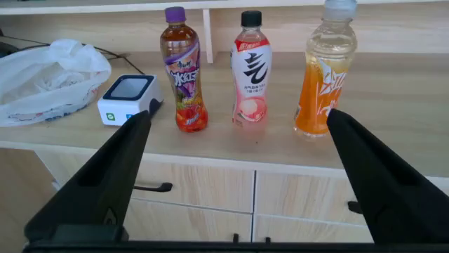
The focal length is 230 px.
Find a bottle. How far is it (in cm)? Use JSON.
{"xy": [179, 41], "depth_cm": 33.2}
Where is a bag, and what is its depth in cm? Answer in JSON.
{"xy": [53, 74], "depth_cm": 66.2}
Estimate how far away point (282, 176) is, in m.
0.39
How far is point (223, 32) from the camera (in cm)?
71.7
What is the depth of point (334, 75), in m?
0.29
